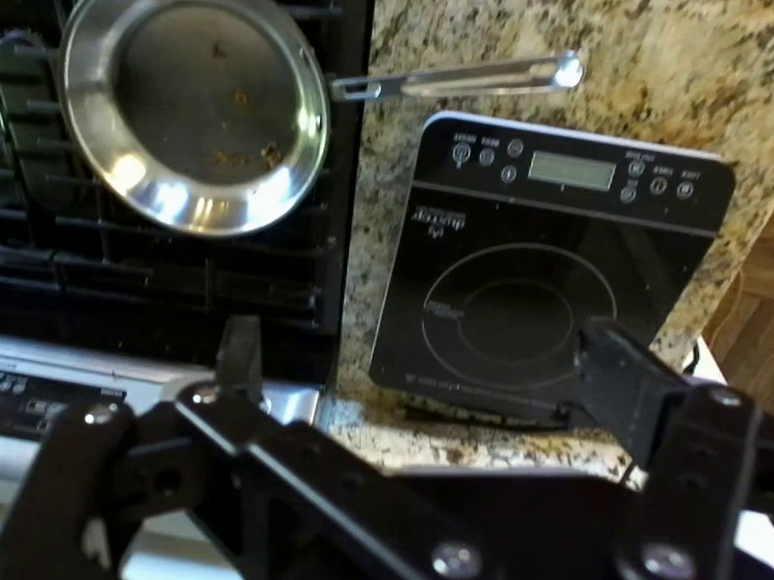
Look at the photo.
What's the depth of the steel pan at pixel (211,97) in this frame?
=> 60.5 cm.
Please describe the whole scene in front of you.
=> You are looking down at a kitchen with a stove on the left and a speckled stone-look counter on the right. A metal frying pan with some brown bits in it is on the stove, and a black portable cooktop with buttons and a small display lies on the counter. Your black gripper fingers reach in from the bottom of the view.
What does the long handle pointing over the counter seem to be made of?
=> Shiny metal
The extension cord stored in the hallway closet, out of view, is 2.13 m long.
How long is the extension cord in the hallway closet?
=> 2.13 m
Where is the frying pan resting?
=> The frying pan is on the black grates of the stove, with its handle sticking out over the counter.
The black portable cooktop at pixel (518,308) less wide than 10 cm? Return a boolean.
=> False
what is distance of the black portable cooktop at pixel (518,308) to the camera
=> 64.7 cm.
